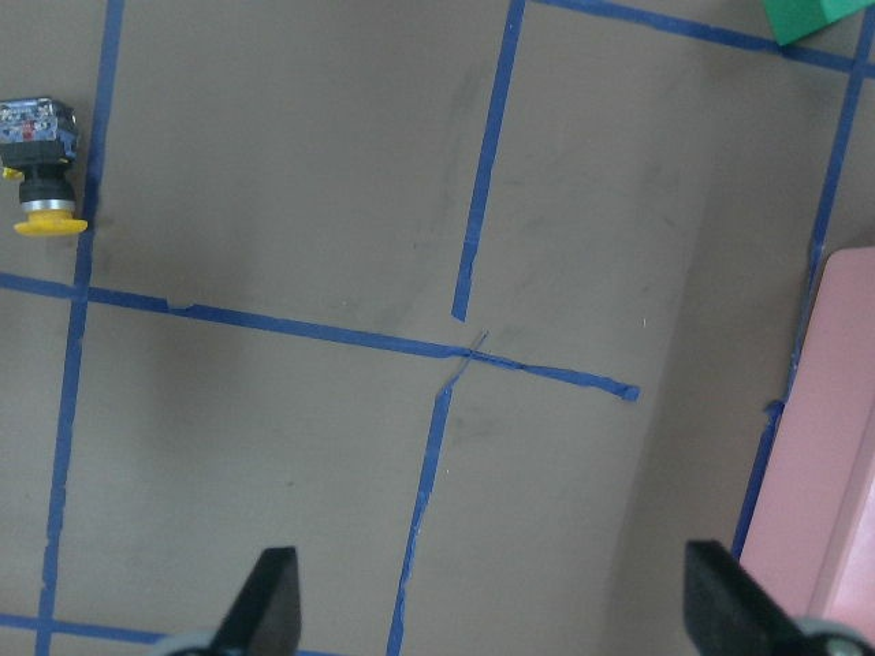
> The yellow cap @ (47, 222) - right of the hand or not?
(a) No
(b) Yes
a
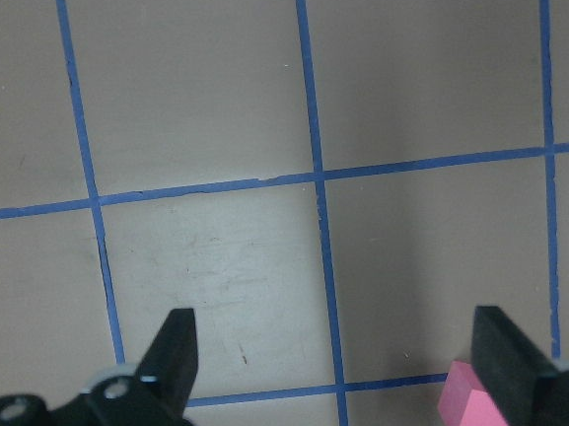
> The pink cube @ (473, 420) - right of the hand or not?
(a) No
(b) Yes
b
